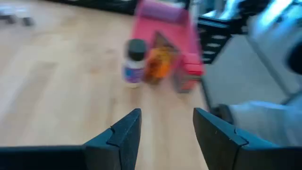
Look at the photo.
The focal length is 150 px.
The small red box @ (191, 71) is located 242 mm from the end effector's fingertips.
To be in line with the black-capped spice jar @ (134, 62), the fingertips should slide 46 mm to the left.
